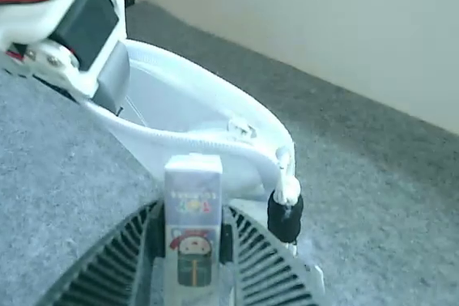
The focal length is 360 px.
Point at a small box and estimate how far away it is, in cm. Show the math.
Position in the image: (192, 299)
Endpoints: (166, 244), (218, 244)
Apparent span = 218 − 166 = 52 px
Actual span ≈ 1.7 cm
Distance = focal length × actual span ÷ apparent span = 360 × 1.7 ÷ 52 = 11.8 cm
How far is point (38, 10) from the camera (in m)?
0.152
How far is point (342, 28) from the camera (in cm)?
46.0
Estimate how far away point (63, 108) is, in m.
0.478
